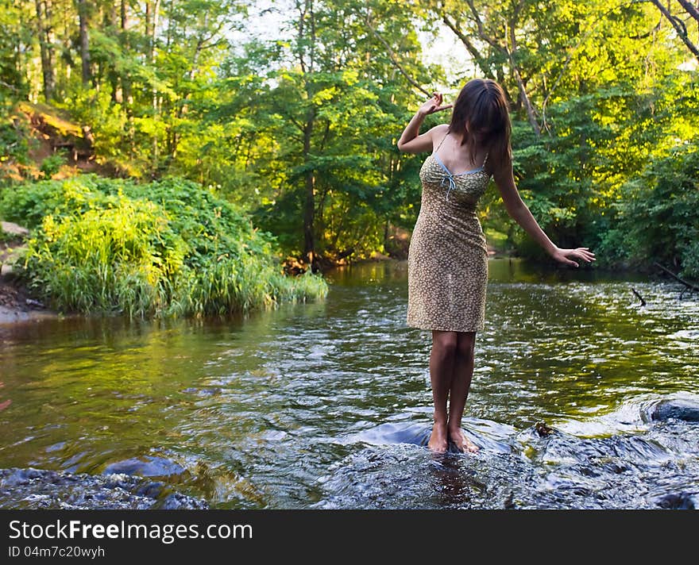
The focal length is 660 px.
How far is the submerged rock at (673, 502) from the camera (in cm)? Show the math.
Opposite edges: (656, 502), (695, 502)
True size ≈ 16.4 cm
Size in the image = 695 − 656 = 39 px
Distance = focal length × true size / size in the image = 660 × 16.4 / 39 = 277.5 cm
